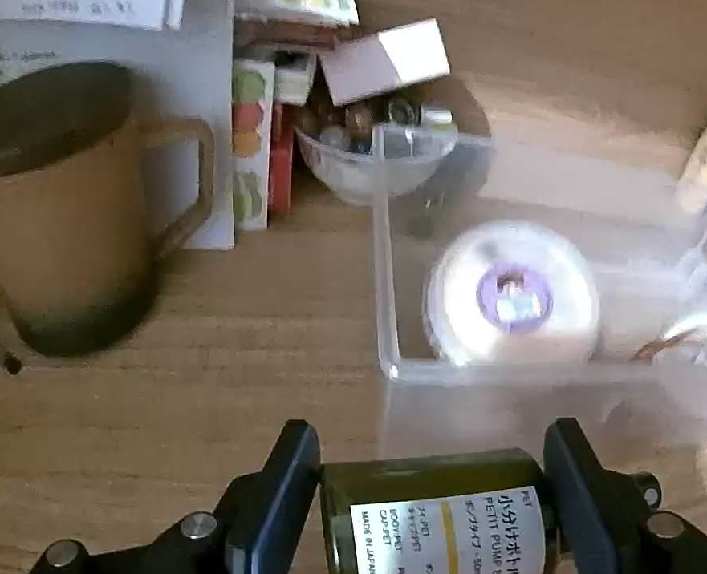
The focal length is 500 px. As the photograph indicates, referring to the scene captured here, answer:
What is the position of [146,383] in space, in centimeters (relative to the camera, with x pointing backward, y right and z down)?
(-21.2, -9.7, 4.3)

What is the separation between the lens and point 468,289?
6.98 inches

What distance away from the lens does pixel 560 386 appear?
152 mm

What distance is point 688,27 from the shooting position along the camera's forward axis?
11.85 inches

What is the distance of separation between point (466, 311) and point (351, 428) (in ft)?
0.248

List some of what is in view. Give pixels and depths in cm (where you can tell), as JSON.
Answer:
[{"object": "small dark green pump bottle", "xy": [439, 537], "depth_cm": 8.5}, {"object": "round white tub", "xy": [515, 297], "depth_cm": 17.5}, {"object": "glass bowl", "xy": [363, 163]}, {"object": "brown mug", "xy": [66, 204], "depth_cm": 16.2}, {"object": "clear plastic bin", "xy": [543, 385]}]

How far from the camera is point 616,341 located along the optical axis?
25.8cm

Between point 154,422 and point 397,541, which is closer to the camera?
point 397,541

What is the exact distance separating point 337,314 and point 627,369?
5.83 inches

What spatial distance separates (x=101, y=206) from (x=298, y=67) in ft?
0.403

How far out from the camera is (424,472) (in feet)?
0.314

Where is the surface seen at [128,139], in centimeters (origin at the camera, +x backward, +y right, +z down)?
(-17.8, -9.2, -5.9)

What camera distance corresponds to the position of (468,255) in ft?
0.604

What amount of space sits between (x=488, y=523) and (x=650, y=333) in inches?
9.42

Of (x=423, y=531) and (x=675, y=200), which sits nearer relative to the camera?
(x=423, y=531)

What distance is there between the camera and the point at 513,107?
36.0cm

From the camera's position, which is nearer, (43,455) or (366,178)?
(43,455)

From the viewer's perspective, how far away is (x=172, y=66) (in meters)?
0.202
